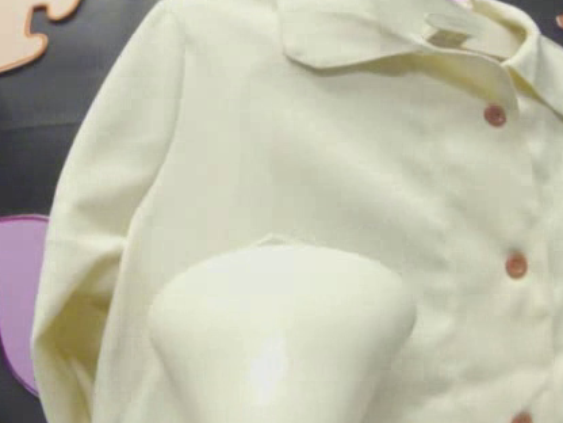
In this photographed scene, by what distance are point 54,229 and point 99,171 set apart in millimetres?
38

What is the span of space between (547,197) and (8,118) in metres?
0.61

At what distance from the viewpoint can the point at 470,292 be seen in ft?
0.65

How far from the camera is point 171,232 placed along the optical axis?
0.19 meters

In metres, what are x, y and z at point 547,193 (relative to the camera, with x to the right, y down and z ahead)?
(0.157, -0.021, 0.233)

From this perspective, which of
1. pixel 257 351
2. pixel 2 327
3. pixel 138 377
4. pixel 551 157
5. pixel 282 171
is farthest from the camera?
pixel 2 327

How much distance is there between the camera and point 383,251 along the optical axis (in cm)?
19.7

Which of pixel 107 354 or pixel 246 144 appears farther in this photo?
pixel 246 144

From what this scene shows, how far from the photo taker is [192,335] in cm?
13.3

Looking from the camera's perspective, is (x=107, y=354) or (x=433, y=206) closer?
(x=107, y=354)

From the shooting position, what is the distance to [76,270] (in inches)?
7.26

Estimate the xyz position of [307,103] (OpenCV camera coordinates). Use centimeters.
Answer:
(1.3, -6.3, 21.8)

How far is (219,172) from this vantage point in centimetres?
20.4

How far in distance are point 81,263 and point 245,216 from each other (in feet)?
0.26

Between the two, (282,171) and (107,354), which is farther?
(282,171)

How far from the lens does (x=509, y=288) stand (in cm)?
20.3

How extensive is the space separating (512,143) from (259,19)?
166 mm

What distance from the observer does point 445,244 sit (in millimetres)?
205

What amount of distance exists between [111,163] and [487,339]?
208mm

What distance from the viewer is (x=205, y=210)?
0.646ft

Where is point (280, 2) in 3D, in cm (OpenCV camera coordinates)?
(0.0, -15.0, 24.6)

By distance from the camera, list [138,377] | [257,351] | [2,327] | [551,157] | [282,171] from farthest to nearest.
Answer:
[2,327] > [551,157] > [282,171] > [138,377] > [257,351]

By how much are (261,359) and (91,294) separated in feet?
0.34
